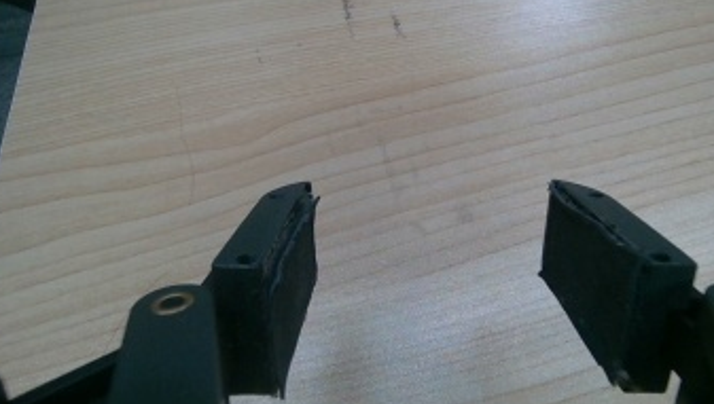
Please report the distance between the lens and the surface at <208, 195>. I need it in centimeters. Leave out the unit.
17.1

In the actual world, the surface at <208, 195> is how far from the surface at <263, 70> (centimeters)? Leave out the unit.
6.3

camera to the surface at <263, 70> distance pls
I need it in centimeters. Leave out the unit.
20.0

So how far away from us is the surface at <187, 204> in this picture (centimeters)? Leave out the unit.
17.0

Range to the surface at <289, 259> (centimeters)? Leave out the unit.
8.2

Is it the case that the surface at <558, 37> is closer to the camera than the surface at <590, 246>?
No

